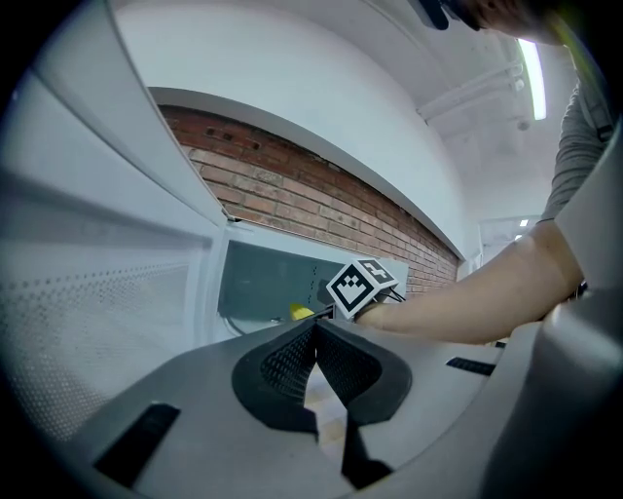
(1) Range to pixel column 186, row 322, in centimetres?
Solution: Pixel column 186, row 322 sits about 11.2 centimetres away.
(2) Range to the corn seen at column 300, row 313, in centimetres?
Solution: The corn seen at column 300, row 313 sits about 33.5 centimetres away.
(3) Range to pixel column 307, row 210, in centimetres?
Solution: Pixel column 307, row 210 sits about 58.0 centimetres away.
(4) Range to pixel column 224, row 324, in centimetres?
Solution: Pixel column 224, row 324 sits about 26.8 centimetres away.
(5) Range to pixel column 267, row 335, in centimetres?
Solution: Pixel column 267, row 335 sits about 8.1 centimetres away.
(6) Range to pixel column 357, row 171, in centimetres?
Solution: Pixel column 357, row 171 sits about 61.1 centimetres away.
